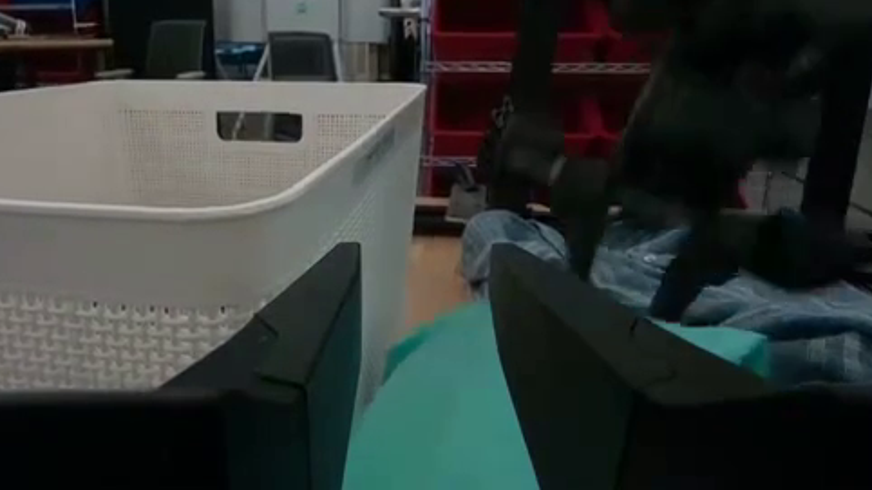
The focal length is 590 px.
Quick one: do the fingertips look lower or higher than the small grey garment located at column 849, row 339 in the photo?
Higher.
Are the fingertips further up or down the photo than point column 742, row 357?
Up.
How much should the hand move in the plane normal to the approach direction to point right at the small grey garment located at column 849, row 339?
Right 23.8 centimeters / down 13.4 centimeters.
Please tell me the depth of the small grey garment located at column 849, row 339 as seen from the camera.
About 30.8 centimeters.
